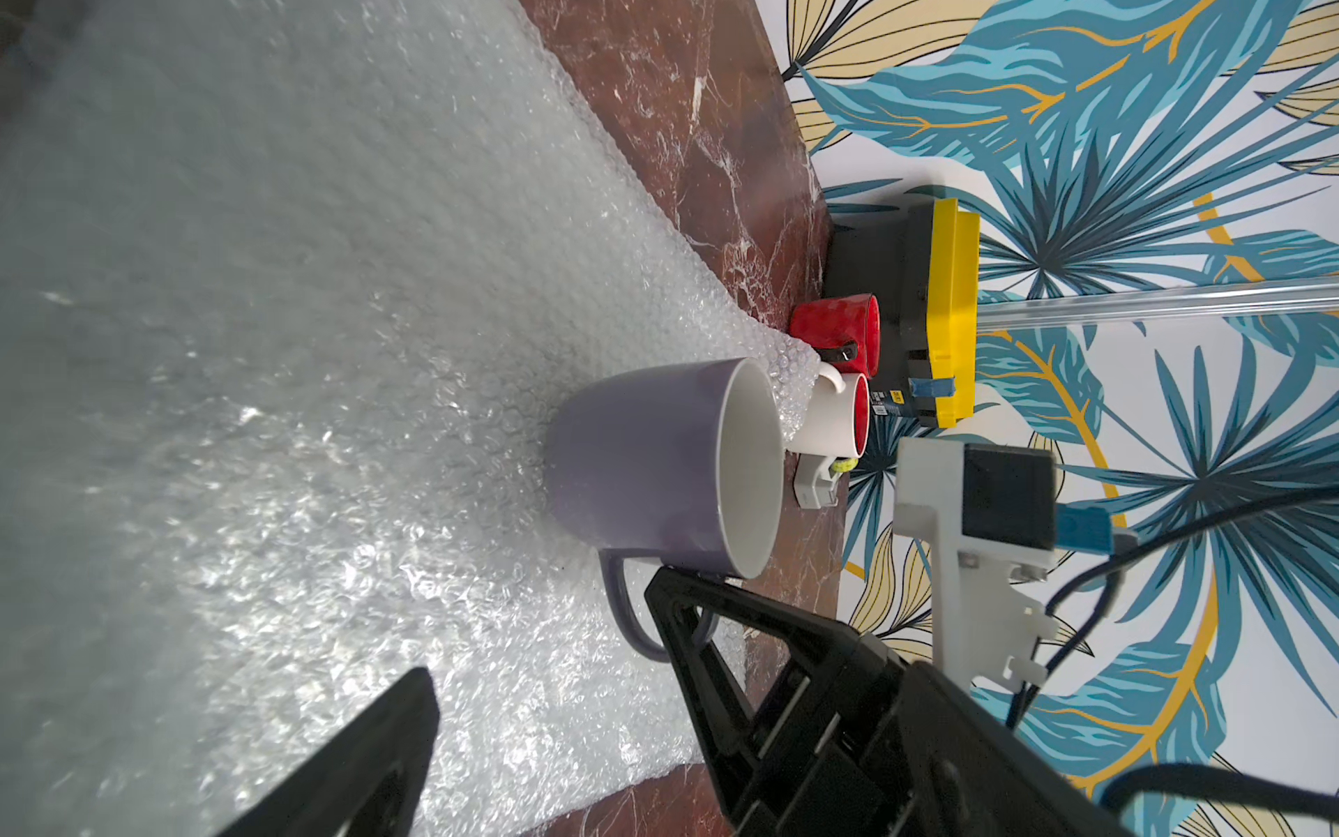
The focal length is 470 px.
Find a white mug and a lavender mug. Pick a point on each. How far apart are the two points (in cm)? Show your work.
White mug: pixel (834, 431), depth ≈ 48.4 cm
Lavender mug: pixel (662, 446), depth ≈ 17.7 cm
Difference across the image ≈ 17.4 cm
Depth difference = 48.4 − 17.7 = 30.7 cm
Straight-line distance = √(difference across the image² + depth difference²) = √(17.4² + 30.7²) = 35.3 cm
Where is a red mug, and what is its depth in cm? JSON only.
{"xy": [834, 323], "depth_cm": 50.3}
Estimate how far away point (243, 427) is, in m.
0.125
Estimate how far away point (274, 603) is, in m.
0.134
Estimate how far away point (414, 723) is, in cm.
8.6
